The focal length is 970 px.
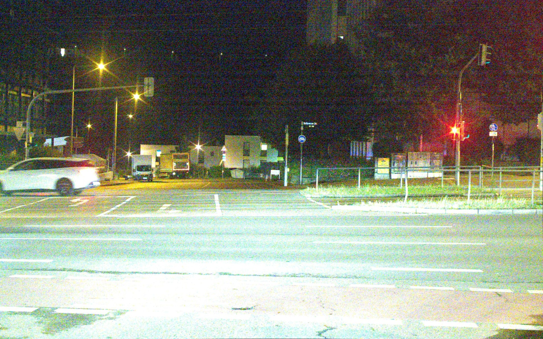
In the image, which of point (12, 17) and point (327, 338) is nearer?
point (327, 338)

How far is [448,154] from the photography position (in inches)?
2075

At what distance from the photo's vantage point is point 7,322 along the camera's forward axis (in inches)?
347

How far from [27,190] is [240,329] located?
30067mm

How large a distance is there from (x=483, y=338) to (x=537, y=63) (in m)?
46.6

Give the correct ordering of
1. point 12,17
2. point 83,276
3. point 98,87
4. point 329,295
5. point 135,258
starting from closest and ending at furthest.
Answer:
1. point 329,295
2. point 83,276
3. point 135,258
4. point 98,87
5. point 12,17

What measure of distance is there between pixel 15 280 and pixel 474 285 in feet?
18.6

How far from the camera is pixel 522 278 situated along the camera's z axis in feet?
42.2

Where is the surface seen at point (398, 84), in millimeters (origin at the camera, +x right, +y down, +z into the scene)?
(6983, -4399, 52376)

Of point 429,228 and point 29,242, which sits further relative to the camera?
point 429,228

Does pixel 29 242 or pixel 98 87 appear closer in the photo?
pixel 29 242

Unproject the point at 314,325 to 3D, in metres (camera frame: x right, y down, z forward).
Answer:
(0.41, 1.48, 9.06)

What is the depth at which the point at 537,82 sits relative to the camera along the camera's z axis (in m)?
52.7

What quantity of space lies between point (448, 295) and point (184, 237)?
7672 mm

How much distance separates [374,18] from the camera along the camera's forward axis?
212 ft

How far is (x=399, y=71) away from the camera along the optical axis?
5173 cm

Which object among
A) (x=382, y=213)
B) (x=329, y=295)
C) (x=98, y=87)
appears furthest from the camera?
(x=98, y=87)

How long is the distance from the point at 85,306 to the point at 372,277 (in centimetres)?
427

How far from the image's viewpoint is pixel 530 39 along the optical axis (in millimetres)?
53632

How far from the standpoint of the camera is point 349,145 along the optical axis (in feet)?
234

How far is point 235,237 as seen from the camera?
18057 millimetres

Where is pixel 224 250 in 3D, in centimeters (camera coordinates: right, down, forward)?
(-73, 136, 1576)

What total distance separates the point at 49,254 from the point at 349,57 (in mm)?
45907
